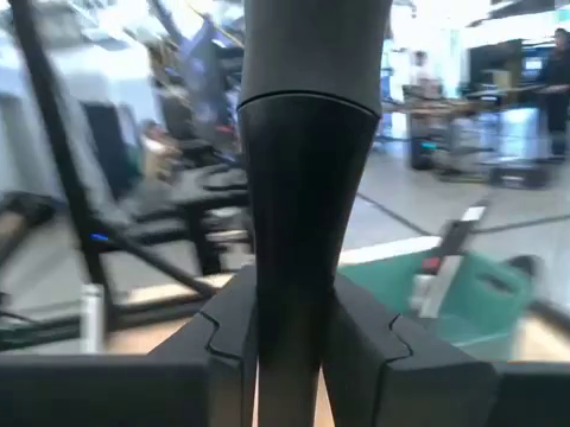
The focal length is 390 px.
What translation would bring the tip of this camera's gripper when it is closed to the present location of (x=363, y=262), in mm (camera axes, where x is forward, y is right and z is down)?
(505, 120, 58)

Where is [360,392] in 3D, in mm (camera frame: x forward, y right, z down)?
(72, 14, 33)

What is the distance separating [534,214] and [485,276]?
10.457 ft

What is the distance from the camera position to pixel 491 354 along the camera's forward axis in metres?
0.48

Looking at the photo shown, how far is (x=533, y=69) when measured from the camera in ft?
13.46

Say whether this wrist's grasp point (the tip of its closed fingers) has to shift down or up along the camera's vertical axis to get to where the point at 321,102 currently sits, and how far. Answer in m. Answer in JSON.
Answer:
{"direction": "up", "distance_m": 0.039}

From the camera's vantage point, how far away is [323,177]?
0.244 ft

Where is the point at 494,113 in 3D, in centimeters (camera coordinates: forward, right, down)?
(431.7, 225.6, -108.4)

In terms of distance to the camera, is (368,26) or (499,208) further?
(499,208)

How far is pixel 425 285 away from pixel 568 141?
4642 millimetres

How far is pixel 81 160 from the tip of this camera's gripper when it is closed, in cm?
68.6

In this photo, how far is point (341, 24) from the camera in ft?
0.23

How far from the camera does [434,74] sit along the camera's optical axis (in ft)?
16.50

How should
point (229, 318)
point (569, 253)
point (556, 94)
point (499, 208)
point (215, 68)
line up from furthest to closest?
point (556, 94)
point (499, 208)
point (569, 253)
point (215, 68)
point (229, 318)

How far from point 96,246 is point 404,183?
4.44 metres

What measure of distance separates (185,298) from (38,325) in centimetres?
32.4

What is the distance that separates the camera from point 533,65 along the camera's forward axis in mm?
4098

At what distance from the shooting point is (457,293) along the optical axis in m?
0.63

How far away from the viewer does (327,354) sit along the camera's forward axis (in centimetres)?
9.1

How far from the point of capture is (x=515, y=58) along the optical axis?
161.23 inches

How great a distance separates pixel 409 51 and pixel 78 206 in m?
5.43

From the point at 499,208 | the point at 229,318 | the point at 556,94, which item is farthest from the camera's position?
the point at 556,94

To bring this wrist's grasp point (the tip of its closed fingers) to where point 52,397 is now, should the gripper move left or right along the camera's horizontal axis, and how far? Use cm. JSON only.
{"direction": "left", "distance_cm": 2.3}

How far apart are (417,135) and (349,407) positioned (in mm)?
5388

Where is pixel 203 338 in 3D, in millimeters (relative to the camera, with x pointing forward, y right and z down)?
(63, -14, 21)

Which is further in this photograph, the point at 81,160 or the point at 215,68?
the point at 215,68

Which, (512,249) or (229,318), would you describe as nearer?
(229,318)
